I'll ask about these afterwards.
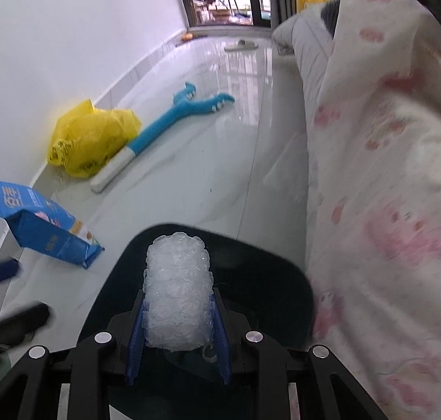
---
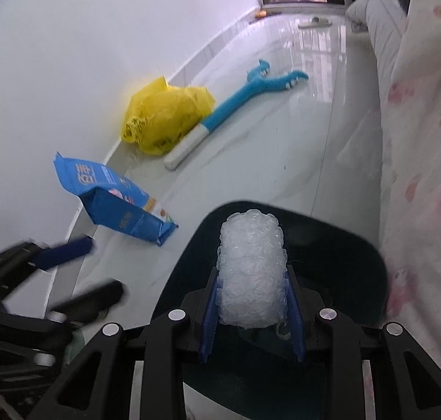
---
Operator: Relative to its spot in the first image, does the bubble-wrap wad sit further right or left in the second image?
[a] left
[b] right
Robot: b
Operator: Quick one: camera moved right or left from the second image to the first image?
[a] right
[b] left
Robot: a
